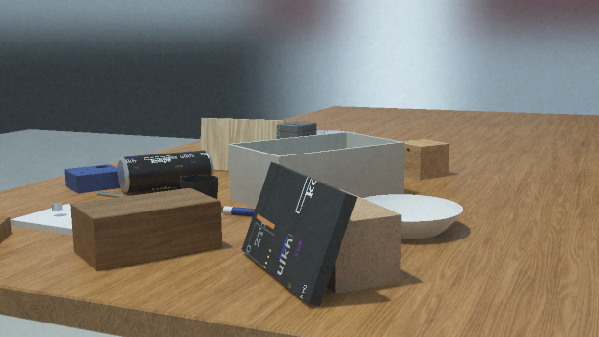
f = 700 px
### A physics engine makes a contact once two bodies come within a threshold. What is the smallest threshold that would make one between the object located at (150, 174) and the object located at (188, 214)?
23 cm.

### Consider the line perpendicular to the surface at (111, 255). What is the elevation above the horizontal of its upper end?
0°.

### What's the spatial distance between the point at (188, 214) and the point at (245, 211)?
16 cm.

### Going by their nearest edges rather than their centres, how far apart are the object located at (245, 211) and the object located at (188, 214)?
8 cm.

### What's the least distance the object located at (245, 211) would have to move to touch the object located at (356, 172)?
2 cm.

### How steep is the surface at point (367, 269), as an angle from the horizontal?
90°.

